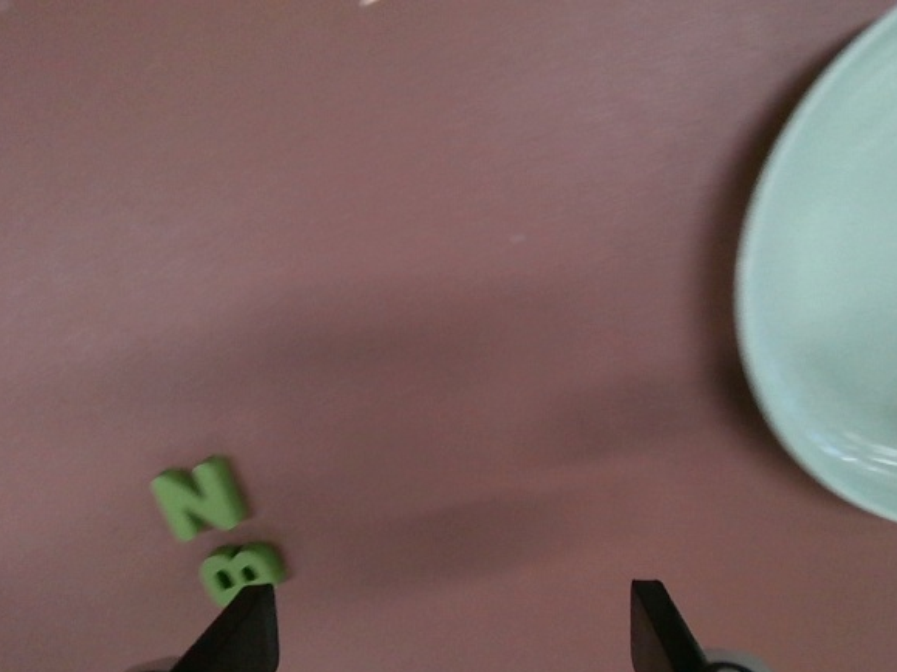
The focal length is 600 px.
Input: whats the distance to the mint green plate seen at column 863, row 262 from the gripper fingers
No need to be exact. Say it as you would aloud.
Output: Seven inches
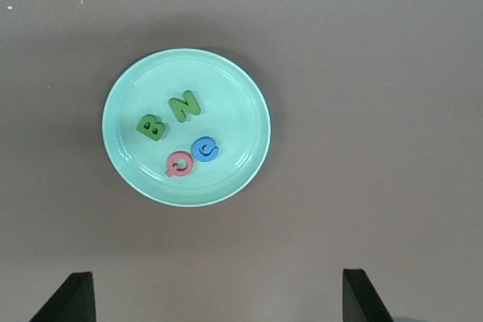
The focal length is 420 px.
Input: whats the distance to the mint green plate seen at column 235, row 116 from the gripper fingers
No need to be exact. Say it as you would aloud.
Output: Fourteen inches
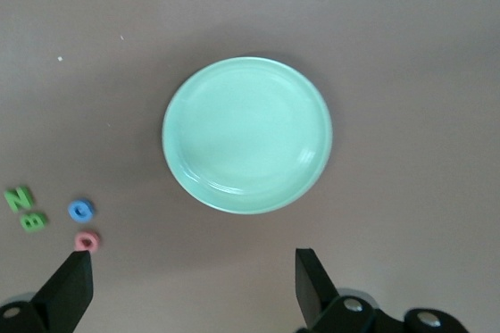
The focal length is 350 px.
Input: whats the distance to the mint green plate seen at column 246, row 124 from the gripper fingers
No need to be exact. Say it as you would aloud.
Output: Eleven inches
